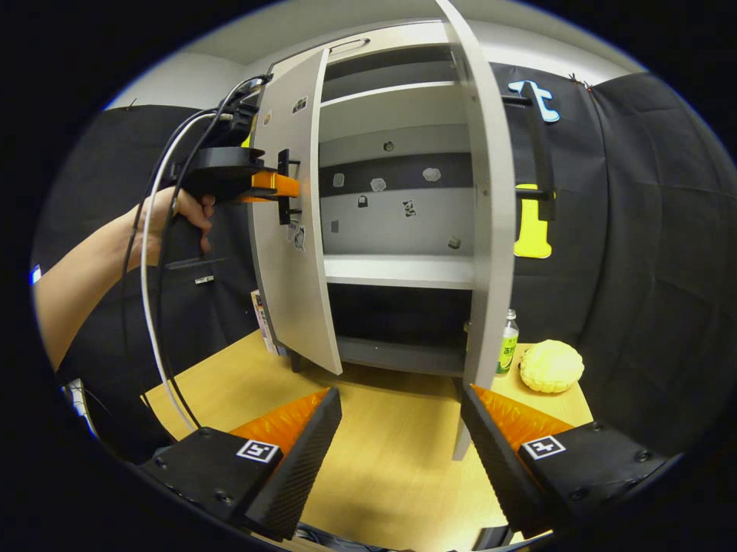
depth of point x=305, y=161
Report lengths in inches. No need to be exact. 13 inches
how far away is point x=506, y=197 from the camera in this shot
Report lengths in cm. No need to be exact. 13 centimetres
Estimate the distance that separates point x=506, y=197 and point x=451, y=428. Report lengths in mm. 504 millimetres
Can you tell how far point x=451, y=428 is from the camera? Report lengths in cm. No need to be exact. 40 centimetres
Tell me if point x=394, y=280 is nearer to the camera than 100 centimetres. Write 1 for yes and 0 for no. 1
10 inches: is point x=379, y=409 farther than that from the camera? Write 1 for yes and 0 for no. 1
